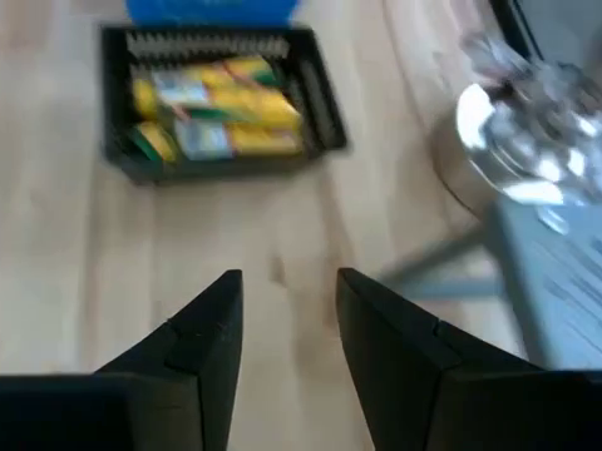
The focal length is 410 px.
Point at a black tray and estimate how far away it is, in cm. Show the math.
Location: (143, 49)
Opposite edges: (103, 104), (334, 97)
Size in pixels = sqrt((334 - 103)^2 + (104 - 97)^2) = 231 px
Physical size: about 15.1 cm
Depth = focal length * physical size / size in pixels = 410 * 15.1 / 231 = 26.8 cm
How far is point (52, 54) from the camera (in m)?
0.313
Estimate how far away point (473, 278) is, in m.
0.311
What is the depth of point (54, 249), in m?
0.258
